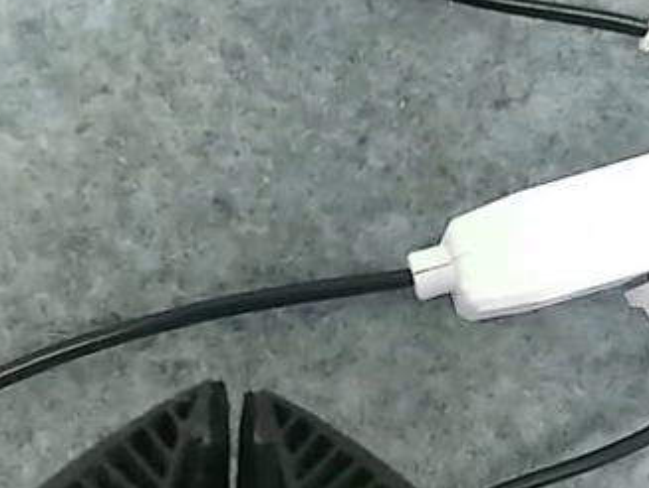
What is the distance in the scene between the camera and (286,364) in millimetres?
175

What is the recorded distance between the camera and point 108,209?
177mm

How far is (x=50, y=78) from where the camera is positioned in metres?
0.182

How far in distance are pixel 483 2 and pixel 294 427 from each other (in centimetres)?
11.3

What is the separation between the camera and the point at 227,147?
0.183m

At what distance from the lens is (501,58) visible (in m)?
0.195

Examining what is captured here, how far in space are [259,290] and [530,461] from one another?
0.062 metres

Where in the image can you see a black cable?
(86,350)

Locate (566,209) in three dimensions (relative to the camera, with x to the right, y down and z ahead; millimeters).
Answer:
(41, -6, 155)

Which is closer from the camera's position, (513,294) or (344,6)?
(513,294)

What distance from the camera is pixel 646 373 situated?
183mm

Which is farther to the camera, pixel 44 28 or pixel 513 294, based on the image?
pixel 44 28

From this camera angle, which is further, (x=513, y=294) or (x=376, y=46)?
(x=376, y=46)

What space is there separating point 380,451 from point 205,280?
4.7cm

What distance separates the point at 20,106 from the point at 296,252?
6.3 cm

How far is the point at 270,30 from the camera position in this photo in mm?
190

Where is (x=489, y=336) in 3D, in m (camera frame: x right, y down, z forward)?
(0.033, 0.018, 0.181)

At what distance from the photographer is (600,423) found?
0.590ft
